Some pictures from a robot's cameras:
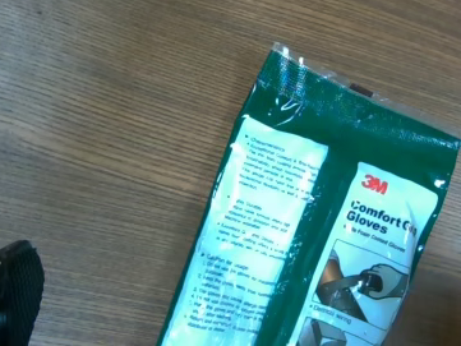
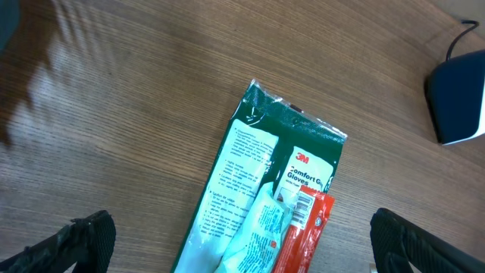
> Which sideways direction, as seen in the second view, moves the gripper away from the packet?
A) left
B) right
A) left
